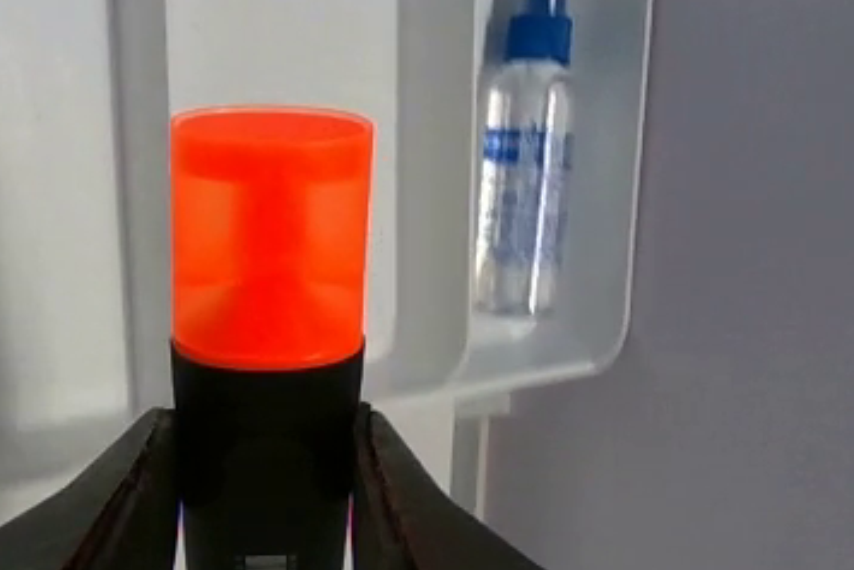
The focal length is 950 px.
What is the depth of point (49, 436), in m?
0.274
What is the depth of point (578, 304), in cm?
34.8
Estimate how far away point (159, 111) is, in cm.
25.2
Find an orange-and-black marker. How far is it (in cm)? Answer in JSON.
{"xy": [270, 181], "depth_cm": 11.4}
